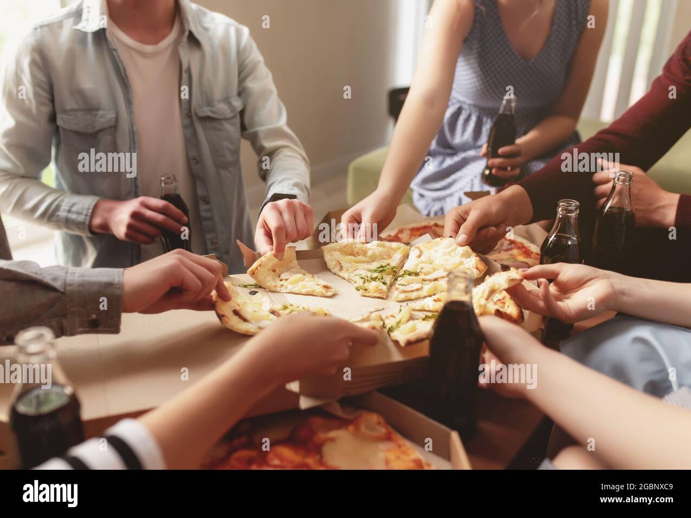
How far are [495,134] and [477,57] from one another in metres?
0.32

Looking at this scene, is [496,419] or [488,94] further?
[488,94]

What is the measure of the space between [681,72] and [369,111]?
135 inches

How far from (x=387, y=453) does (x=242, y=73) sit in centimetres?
153

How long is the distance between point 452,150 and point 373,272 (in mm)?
1090

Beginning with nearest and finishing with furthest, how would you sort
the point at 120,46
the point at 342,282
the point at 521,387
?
the point at 521,387, the point at 342,282, the point at 120,46

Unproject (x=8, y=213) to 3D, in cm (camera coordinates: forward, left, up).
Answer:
(165, 98, 13)

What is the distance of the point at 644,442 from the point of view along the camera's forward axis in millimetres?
695

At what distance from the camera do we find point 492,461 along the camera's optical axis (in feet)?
2.64

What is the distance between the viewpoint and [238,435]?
2.69 feet

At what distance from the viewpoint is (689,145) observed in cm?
264

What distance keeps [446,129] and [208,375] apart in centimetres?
172

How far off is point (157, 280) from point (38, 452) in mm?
383

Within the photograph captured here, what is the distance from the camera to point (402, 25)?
4.88m

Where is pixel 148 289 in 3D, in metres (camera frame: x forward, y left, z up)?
(0.99, 0.34, -0.05)

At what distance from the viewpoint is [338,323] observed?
0.84 m

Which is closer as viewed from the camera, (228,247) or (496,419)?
(496,419)

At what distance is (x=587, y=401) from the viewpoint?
753 millimetres

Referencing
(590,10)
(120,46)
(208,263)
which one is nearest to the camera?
(208,263)

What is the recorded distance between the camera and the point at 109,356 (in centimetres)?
95

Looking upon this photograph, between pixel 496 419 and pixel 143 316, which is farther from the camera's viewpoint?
pixel 143 316

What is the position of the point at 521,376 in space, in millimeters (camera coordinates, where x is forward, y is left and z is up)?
(826, -257, -172)

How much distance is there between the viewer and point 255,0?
3.41 meters
